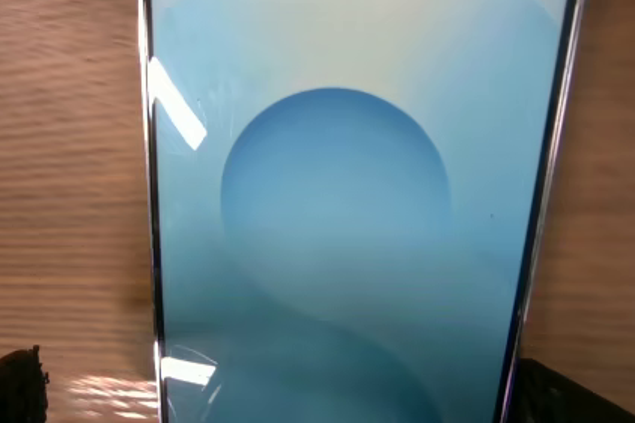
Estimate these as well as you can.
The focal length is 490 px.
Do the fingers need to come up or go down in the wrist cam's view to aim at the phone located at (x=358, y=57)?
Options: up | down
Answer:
up
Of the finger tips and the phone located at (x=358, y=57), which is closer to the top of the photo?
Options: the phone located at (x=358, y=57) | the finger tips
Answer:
the phone located at (x=358, y=57)
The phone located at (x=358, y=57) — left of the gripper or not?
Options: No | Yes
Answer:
No
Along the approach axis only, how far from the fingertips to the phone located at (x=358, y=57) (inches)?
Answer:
0.7 inches.
